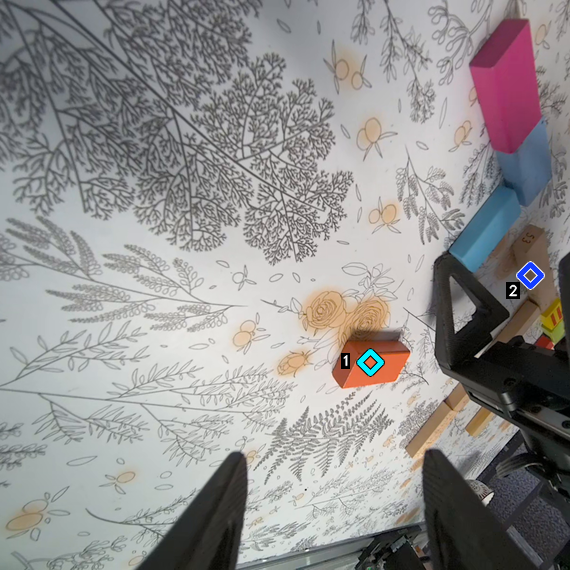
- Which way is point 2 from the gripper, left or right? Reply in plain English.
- I'm going with right.
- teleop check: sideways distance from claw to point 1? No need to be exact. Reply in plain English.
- Estimate: 3 cm to the right.
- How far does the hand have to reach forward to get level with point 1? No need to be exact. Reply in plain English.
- Around 12 cm to go.
